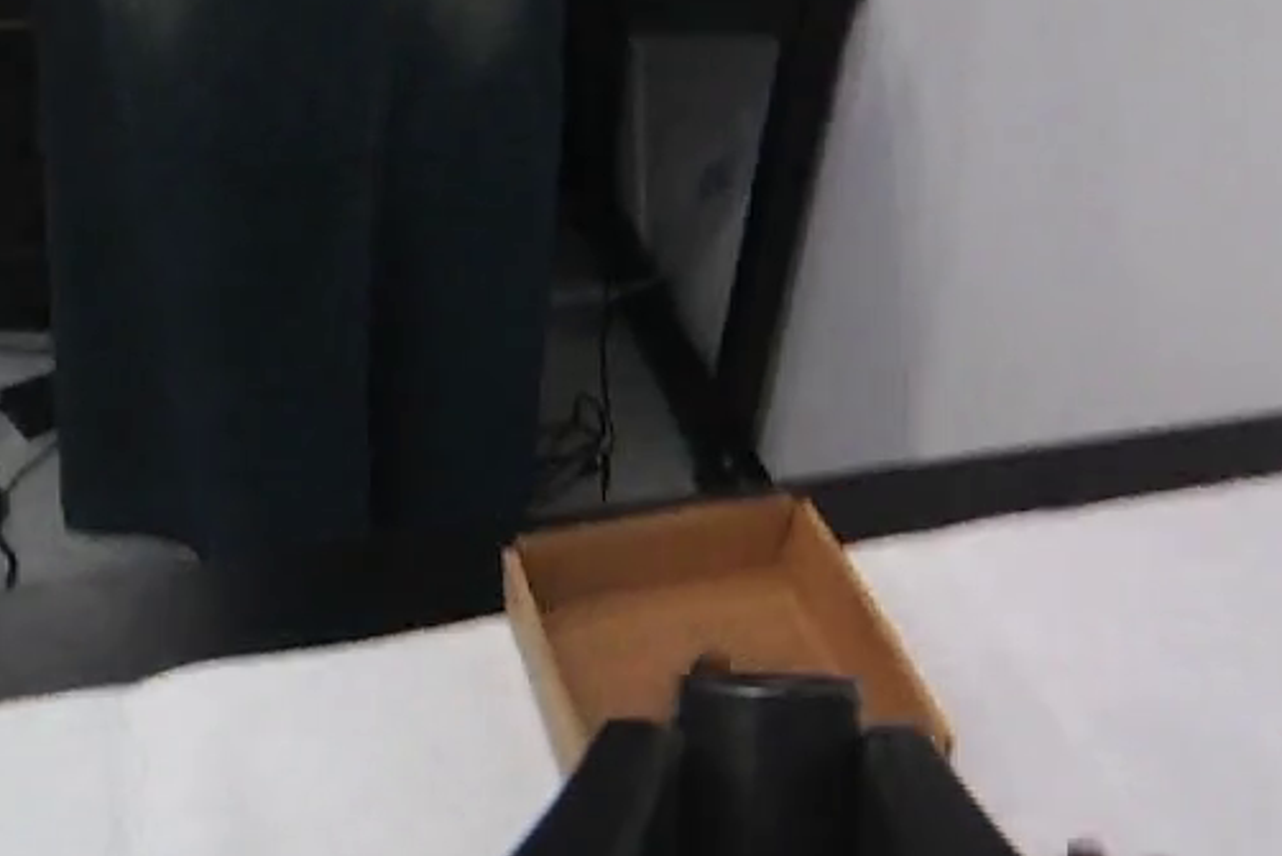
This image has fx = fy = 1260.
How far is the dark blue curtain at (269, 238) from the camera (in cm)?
106.7
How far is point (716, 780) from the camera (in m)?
0.11
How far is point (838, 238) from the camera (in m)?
1.53
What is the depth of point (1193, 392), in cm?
103.6
